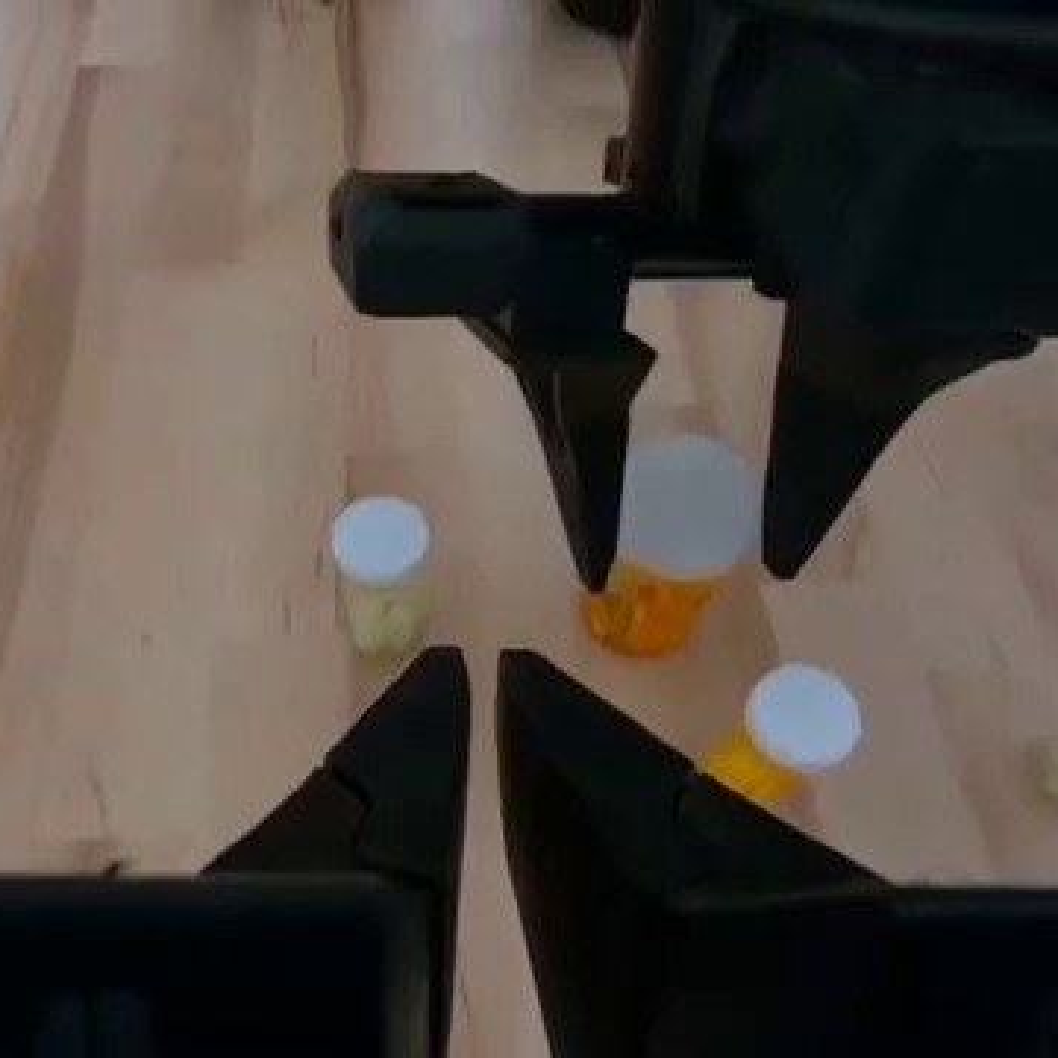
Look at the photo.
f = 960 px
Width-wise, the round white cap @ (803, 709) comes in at 0.03 m.
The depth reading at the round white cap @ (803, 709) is 0.24 m.
